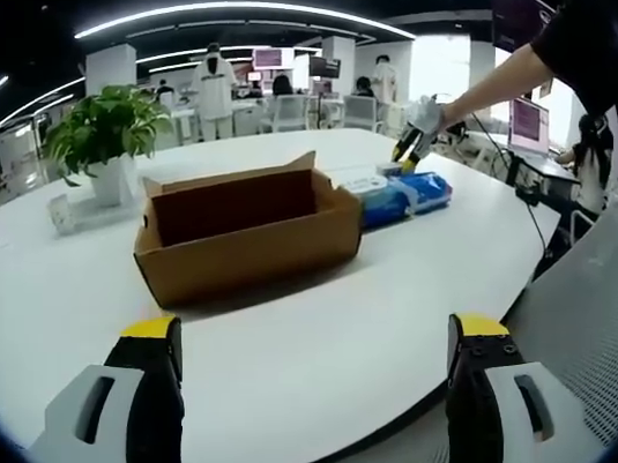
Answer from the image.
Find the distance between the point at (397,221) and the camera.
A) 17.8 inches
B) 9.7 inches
A)

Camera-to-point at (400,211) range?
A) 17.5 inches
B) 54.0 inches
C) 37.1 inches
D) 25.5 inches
A)

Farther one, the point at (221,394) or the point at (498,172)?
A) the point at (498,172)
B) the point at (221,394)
A)

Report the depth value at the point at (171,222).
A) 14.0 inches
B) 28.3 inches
A)

